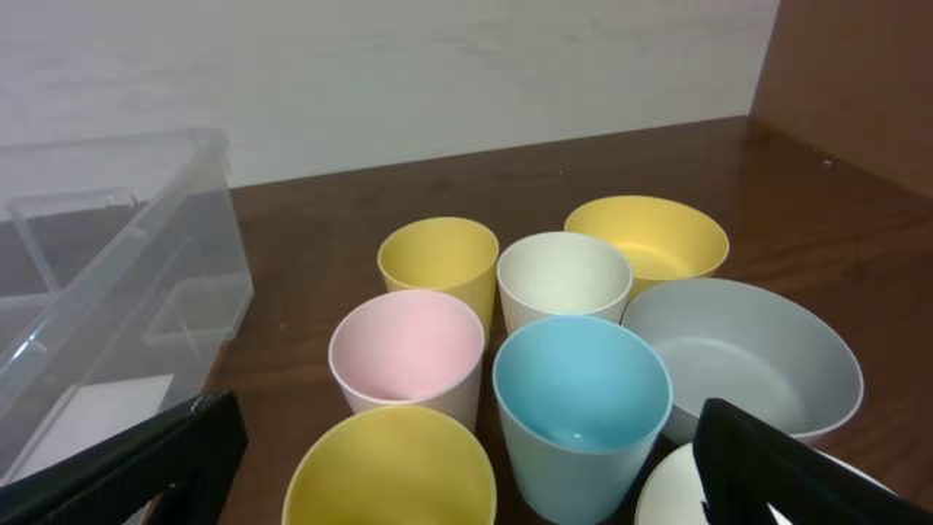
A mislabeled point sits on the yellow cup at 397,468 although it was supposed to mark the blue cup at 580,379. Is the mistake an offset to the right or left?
left
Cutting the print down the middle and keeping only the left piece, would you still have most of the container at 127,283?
yes
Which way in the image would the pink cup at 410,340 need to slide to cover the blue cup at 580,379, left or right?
right
